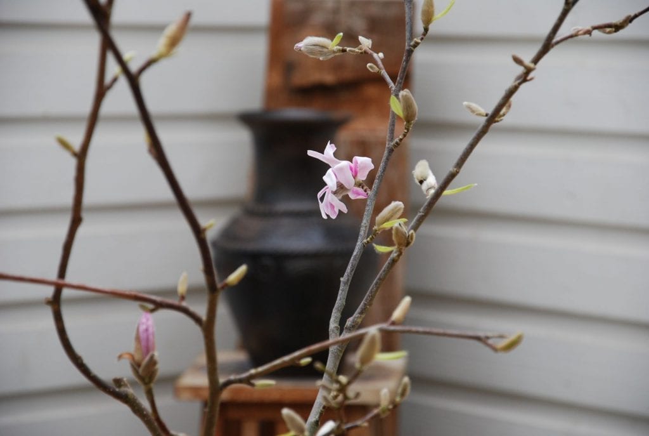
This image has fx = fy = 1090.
the dark ceramic vase camera range:
1.8 meters
the pink magnolia flower at pixel <341, 180> depth from viewpoint:
1.0 meters
less depth (the fuzzy flower bud at pixel <144, 337> vs the vase rim):
the fuzzy flower bud
the vase neck camera distance:
1.9 meters
the spot at pixel <487, 177> distance to camera:
2.1 meters
the spot at pixel <35, 218> range from camera:
2.1 meters
